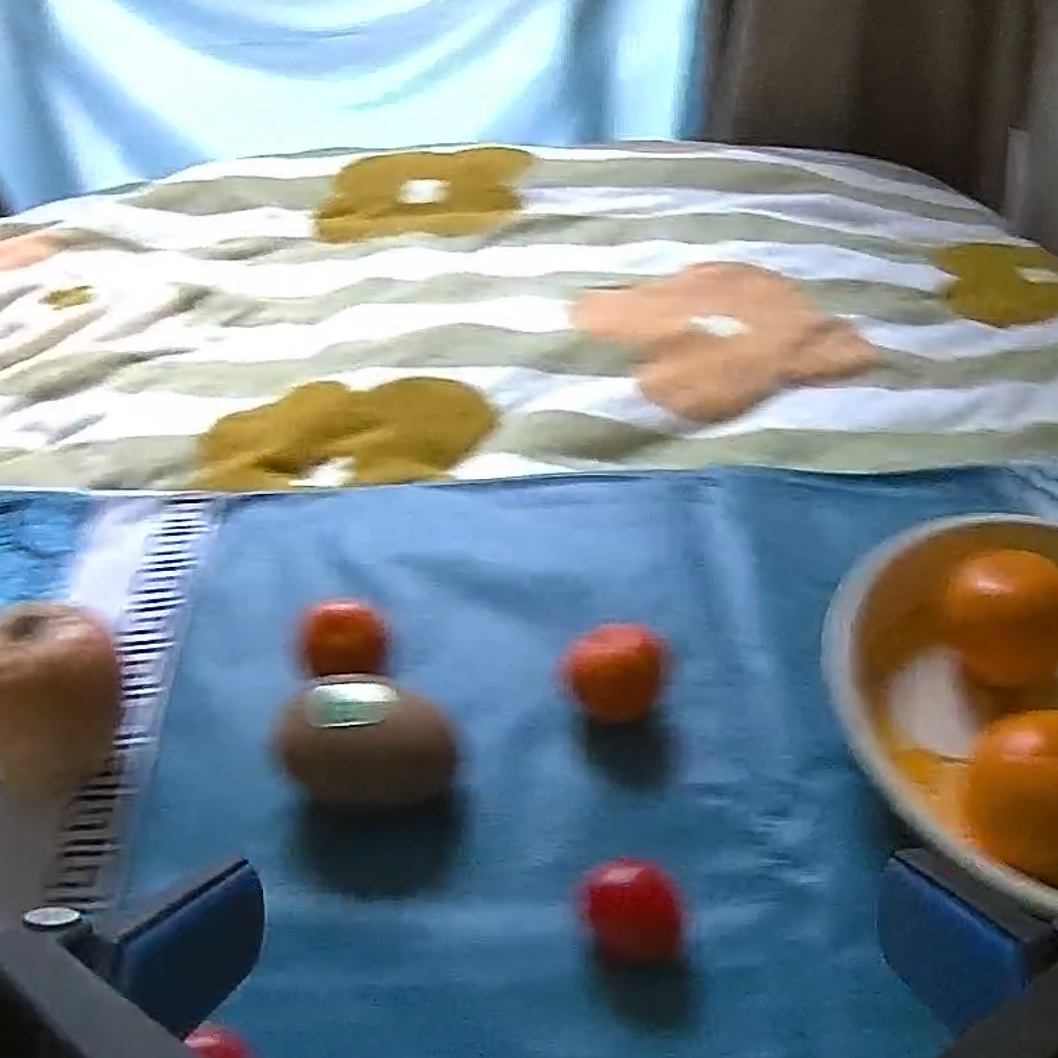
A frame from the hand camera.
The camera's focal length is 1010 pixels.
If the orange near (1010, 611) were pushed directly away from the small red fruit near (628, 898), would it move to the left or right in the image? right
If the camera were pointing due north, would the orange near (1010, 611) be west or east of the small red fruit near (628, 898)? east
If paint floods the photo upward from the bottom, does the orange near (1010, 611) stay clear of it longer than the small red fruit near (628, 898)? yes
